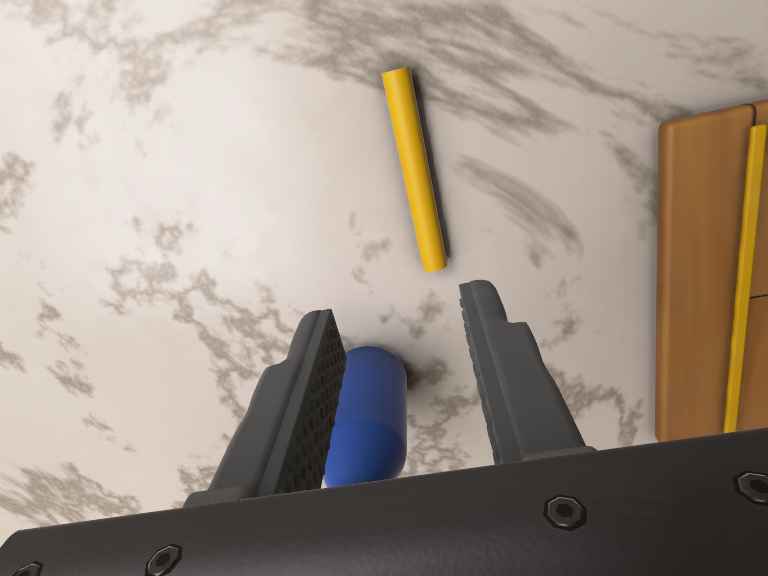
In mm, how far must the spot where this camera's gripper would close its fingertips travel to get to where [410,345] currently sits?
195

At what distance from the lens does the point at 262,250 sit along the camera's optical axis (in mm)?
317

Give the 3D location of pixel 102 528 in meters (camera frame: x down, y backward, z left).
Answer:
(0.035, -0.068, 0.041)

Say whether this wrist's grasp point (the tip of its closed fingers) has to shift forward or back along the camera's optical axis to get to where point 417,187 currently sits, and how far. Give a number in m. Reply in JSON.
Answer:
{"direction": "forward", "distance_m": 0.127}

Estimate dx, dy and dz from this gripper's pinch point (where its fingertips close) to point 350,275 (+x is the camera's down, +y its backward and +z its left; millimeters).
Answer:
(-20, -170, 28)

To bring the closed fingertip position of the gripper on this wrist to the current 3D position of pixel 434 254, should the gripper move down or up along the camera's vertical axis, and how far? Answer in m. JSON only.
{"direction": "up", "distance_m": 0.032}

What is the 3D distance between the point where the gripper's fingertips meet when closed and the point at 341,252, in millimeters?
170

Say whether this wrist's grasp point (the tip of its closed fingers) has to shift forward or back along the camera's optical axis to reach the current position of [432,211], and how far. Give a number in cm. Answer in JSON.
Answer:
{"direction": "forward", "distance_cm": 13.4}

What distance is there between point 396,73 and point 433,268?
116mm

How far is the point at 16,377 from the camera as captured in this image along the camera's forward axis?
0.371 metres

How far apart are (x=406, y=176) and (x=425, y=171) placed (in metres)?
0.012

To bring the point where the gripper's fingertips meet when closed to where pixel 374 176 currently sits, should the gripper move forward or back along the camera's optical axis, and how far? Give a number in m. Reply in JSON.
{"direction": "forward", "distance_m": 0.141}

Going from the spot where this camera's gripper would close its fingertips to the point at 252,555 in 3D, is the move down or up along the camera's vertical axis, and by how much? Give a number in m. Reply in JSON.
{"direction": "down", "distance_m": 0.022}

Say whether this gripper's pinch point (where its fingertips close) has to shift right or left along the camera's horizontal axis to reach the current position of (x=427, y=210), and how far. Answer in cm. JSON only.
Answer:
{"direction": "right", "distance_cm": 2.1}

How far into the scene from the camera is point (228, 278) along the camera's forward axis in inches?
12.88

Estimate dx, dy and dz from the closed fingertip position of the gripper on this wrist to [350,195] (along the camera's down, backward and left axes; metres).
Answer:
(-0.070, -0.147, 0.027)

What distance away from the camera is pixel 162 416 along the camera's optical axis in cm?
38.2

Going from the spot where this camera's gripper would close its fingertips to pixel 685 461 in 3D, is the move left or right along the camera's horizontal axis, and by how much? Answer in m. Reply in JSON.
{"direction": "right", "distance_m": 0.031}

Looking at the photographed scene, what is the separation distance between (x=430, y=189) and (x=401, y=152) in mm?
28

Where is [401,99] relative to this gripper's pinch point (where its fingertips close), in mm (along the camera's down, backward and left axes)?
(-115, -107, -4)
